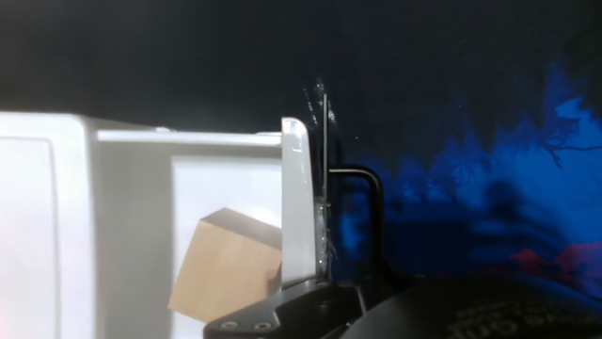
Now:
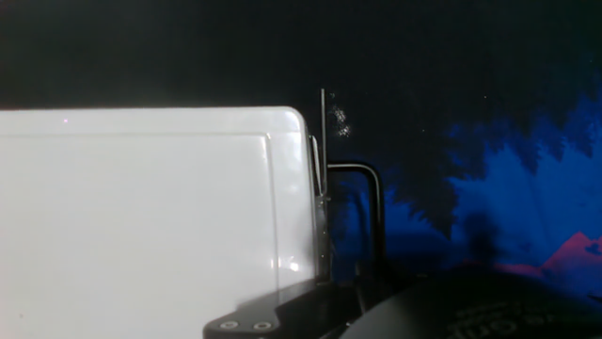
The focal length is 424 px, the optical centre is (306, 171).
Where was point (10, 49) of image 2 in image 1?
out of view
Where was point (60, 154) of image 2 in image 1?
out of view
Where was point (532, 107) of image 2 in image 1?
[401, 149]
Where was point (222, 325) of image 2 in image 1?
on the gripper
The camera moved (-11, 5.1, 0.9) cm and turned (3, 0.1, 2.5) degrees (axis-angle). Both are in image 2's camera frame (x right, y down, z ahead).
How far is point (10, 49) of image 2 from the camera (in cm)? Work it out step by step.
In image 1: out of view, so can't triangulate
Depth by eye ≈ 38.5 cm
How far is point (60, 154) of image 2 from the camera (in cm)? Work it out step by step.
In image 1: out of view, so can't triangulate
Depth by eye ≈ 17.2 cm
